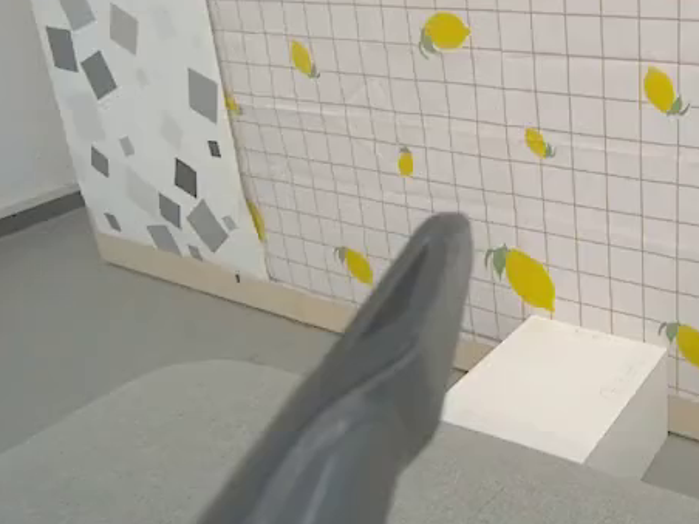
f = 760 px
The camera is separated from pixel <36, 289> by 185 cm.
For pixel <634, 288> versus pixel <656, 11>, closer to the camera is pixel <656, 11>.
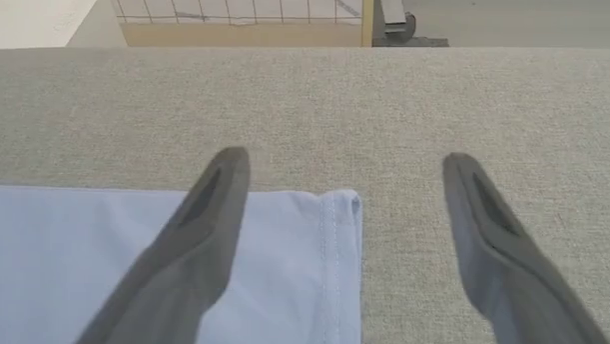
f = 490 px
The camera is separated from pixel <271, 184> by 27 cm.
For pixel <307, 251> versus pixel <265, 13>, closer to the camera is pixel <307, 251>.
